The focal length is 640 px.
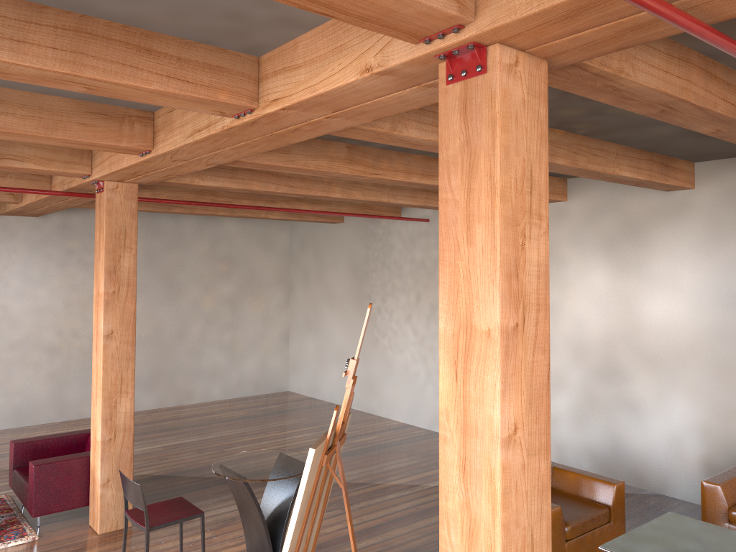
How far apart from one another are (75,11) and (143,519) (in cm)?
304

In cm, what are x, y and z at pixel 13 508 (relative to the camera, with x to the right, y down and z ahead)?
(-338, 249, 606)

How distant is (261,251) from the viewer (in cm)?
1190

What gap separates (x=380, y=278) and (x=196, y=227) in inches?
135

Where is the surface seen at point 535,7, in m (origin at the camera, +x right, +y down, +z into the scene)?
(0.51, -0.73, 1.95)

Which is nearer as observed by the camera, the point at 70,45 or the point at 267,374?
the point at 70,45

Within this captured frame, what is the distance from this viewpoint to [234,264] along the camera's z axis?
11.5 m

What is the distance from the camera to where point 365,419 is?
985cm

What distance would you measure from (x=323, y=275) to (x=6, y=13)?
8972 millimetres

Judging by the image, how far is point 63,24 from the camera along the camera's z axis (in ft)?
8.84

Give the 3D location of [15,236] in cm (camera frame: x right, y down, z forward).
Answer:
(-517, -15, 933)

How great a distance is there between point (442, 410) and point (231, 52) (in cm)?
202

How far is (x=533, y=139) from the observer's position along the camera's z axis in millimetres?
2317

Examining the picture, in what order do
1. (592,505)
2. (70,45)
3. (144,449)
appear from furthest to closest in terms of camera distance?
(144,449), (592,505), (70,45)

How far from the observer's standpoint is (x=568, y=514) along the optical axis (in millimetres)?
4928

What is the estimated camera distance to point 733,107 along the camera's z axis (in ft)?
11.3

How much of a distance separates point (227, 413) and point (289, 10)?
8595 millimetres

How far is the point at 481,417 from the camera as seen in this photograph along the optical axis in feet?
7.27

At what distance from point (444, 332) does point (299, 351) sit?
983 centimetres

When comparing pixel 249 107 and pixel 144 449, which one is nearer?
pixel 249 107

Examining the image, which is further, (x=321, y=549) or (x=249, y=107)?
(x=321, y=549)

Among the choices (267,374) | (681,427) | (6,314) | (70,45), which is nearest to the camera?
(70,45)

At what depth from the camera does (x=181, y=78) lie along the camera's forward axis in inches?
119
